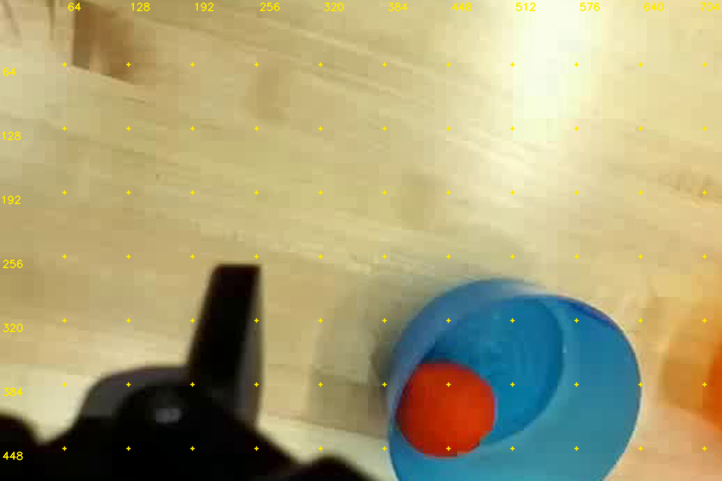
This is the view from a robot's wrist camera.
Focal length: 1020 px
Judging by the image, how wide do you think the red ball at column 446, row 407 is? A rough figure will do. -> Approx. 4 cm
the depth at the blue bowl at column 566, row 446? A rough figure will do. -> Approx. 50 cm
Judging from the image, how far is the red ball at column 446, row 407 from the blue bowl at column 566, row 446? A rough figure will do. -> Approx. 8 cm
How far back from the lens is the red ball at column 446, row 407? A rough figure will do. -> Approx. 45 cm
